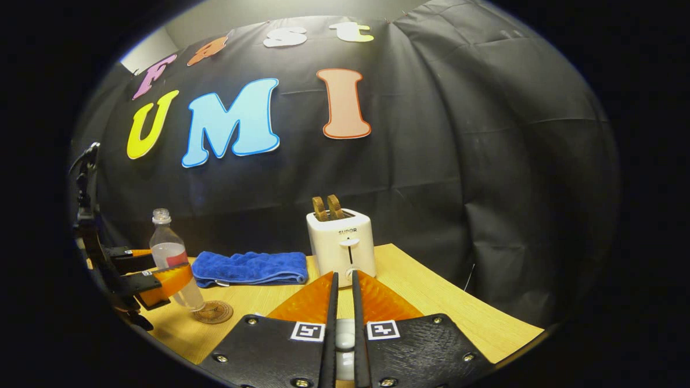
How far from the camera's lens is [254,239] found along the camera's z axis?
0.482 metres

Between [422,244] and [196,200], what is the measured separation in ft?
2.405

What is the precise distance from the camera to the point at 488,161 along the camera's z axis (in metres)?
0.392

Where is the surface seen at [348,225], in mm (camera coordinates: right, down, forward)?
(6, 63, 329)

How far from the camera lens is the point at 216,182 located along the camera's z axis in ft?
1.468

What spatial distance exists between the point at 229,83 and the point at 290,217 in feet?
1.910

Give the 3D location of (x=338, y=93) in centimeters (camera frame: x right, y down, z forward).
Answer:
(-1.9, -38.6, 54.3)

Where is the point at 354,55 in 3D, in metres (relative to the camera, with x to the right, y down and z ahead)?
(0.040, -0.647, 0.561)

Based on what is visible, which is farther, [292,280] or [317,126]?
[317,126]

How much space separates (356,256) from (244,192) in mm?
361

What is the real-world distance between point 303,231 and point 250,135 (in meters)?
0.357

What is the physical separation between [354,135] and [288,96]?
259 mm

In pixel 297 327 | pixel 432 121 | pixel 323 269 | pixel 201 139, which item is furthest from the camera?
pixel 432 121

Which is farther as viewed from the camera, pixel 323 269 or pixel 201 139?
pixel 201 139

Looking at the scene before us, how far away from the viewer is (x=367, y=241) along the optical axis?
0.341m

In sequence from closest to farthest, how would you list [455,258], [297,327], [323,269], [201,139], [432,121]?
[297,327], [323,269], [201,139], [455,258], [432,121]

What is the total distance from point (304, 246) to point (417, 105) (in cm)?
65.7

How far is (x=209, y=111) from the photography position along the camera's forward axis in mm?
432

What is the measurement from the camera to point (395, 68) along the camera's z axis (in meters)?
0.586

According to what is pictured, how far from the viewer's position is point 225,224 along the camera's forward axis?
1.507 ft

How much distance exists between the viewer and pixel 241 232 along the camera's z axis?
0.472 metres

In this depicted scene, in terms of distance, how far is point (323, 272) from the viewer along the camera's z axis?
1.103ft
